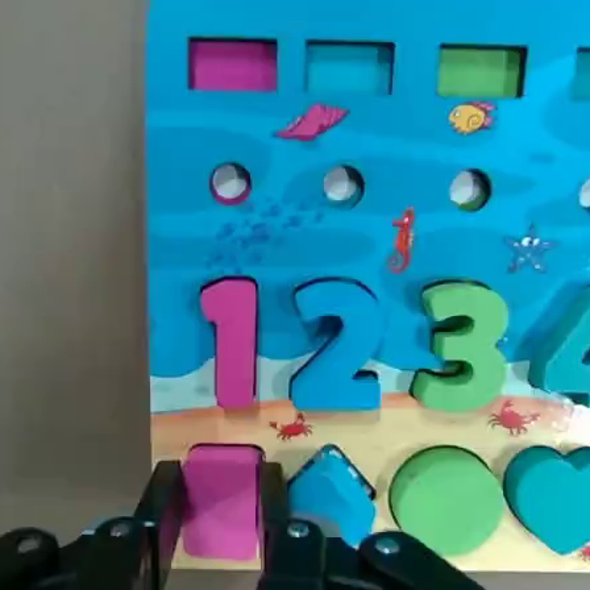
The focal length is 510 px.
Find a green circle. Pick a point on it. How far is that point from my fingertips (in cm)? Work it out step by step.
Where the fingertips would meet: at (220, 489), depth ≈ 15.6 cm
Green circle: at (443, 493), depth ≈ 15.7 cm
Ahead = object depth − fingertip depth = 15.7 − 15.6 = 0.1 cm
Right of the fingertips ≈ 6.9 cm
Down from the fingertips ≈ 0.2 cm
Straight-line distance = √(ahead² + right² + down²) = √(0.1² + 6.9² + 0.2²) = 6.9 cm
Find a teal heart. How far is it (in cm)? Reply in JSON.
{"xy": [564, 490], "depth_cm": 15.6}
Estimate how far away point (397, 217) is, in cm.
14.7
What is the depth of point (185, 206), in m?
0.146
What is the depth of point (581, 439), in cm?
16.0
